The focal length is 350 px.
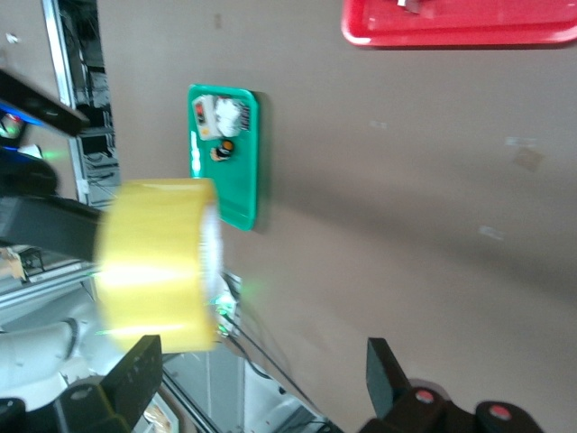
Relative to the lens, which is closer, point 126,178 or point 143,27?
point 143,27

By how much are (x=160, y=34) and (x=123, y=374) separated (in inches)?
42.42

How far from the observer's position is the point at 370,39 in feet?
1.767

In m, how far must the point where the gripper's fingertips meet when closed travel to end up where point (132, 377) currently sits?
0.061

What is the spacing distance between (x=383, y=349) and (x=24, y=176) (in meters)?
0.336

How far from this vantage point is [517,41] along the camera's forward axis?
1.355 feet

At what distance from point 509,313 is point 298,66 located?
1.828 ft

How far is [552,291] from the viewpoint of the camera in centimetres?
47.0

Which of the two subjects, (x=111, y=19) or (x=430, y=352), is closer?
(x=430, y=352)

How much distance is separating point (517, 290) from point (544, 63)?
30.3cm

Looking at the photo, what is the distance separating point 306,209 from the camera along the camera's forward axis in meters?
0.750

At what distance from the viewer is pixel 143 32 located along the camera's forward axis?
1035 millimetres

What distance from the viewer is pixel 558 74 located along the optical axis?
412 millimetres

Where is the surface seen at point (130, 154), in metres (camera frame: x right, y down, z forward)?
(-0.609, -0.240, 1.317)

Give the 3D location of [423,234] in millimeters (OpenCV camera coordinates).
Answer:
(221, 28, 580)

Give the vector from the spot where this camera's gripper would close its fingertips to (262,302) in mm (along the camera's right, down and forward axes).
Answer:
(-65, 170, 781)

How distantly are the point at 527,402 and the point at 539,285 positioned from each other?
19.6cm

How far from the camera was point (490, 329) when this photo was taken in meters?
0.540

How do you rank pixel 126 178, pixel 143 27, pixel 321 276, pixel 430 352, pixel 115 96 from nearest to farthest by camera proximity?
pixel 430 352 < pixel 321 276 < pixel 143 27 < pixel 115 96 < pixel 126 178

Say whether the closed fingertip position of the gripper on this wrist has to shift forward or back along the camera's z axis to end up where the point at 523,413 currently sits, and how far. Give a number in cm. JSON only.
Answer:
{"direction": "back", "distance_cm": 6.8}

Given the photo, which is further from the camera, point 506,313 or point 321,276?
point 321,276

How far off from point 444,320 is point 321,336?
312 millimetres

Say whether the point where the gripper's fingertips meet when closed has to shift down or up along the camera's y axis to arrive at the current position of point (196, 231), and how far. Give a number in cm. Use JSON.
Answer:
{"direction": "up", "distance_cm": 5.1}

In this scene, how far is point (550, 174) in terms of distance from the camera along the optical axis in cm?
44.0

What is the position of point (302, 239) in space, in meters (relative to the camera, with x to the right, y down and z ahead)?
(0.026, 0.048, 0.780)

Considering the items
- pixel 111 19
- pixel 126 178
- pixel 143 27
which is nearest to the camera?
pixel 143 27

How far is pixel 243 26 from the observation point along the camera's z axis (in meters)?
0.748
